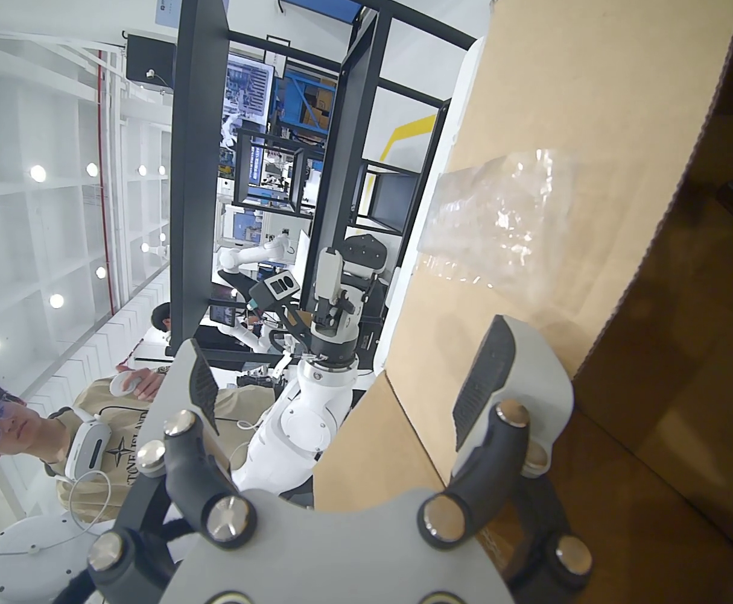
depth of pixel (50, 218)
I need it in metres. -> ~2.993 metres.
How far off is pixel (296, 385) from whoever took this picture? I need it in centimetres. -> ~39.7 centimetres.
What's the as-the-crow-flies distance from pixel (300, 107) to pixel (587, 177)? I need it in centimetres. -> ~343.6 centimetres.
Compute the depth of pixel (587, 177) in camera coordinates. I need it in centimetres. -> ~9.4 centimetres.
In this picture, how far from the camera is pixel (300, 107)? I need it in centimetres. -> ~286.2 centimetres.
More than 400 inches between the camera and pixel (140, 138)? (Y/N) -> N.
